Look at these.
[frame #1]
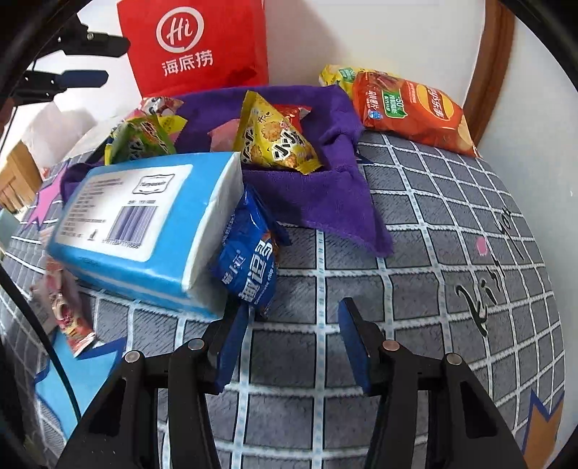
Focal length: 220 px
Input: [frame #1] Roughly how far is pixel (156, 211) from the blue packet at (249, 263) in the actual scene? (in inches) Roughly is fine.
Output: 2
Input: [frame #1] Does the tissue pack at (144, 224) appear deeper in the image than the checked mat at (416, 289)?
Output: nope
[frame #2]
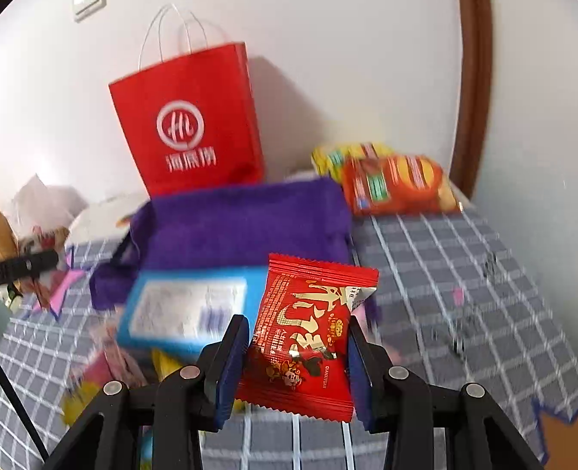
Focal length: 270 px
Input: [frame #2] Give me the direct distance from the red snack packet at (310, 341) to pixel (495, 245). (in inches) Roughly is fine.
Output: 15
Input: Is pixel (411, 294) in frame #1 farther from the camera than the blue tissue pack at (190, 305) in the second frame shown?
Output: nope
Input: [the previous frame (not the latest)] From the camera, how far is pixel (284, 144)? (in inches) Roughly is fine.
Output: 6
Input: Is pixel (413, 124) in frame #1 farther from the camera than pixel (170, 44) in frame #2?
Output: nope
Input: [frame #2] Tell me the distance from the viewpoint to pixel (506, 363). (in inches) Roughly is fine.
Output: 7
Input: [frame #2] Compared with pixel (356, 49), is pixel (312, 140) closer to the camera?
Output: nope
